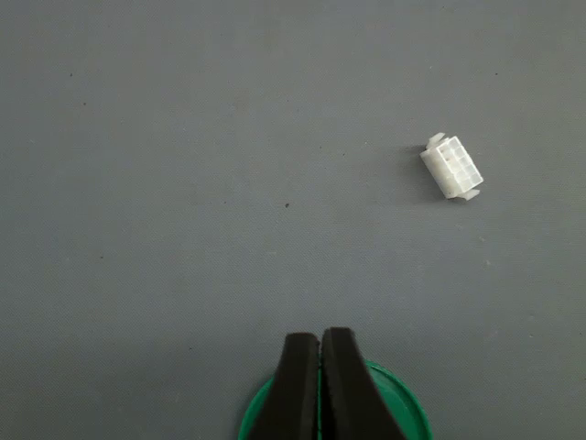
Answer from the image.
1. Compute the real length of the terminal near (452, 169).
About 3.2 centimetres.
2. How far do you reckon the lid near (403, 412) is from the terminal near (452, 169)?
About 11.2 centimetres.
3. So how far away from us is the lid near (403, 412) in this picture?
About 25.4 centimetres.
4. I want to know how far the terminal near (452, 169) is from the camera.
About 23.7 centimetres.
